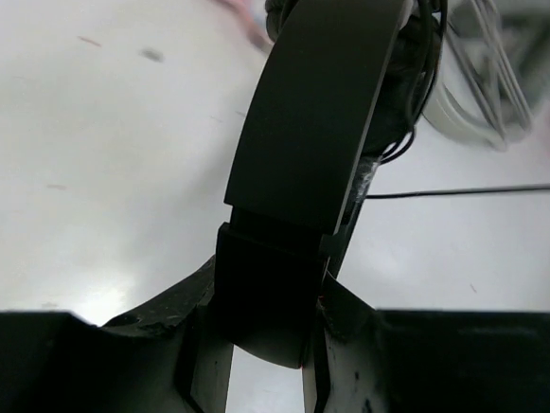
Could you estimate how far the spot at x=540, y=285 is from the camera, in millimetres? 439 mm
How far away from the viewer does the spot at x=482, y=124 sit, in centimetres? 39.8 cm
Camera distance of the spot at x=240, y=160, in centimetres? 8.2 cm
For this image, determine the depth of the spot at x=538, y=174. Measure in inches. 18.2 in
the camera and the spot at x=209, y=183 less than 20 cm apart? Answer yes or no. No
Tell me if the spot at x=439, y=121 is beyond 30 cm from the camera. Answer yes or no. Yes
